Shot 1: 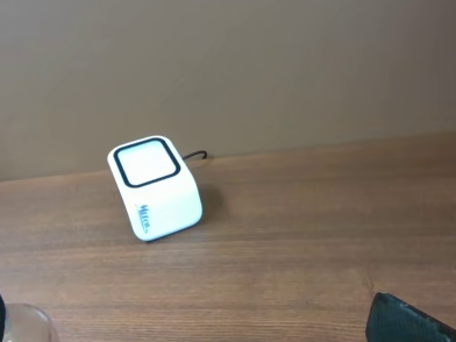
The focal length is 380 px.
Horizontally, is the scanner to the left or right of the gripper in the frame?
Left
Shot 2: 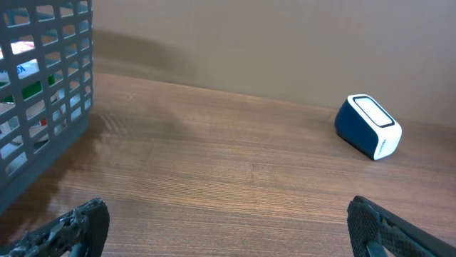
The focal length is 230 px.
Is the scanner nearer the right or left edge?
Right
